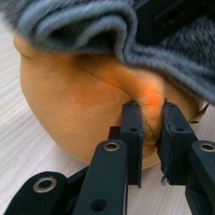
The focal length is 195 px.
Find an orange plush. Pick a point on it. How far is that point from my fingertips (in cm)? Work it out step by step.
Where the fingertips would meet: at (148, 120), depth: about 11.4 cm
Orange plush: at (77, 94), depth: about 11.0 cm
Ahead = object depth - fingertip depth = 11.0 - 11.4 = -0.4 cm
Right of the fingertips: about -4.0 cm
Down from the fingertips: about -1.5 cm
Distance = sqrt(ahead^2 + right^2 + down^2) = sqrt((-0.4)^2 + (-4.0)^2 + (-1.5)^2) = 4.3 cm
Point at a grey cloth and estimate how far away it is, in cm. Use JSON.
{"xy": [192, 49], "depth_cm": 10.6}
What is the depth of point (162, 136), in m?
0.087
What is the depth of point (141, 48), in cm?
11.0
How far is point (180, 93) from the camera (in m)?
0.108
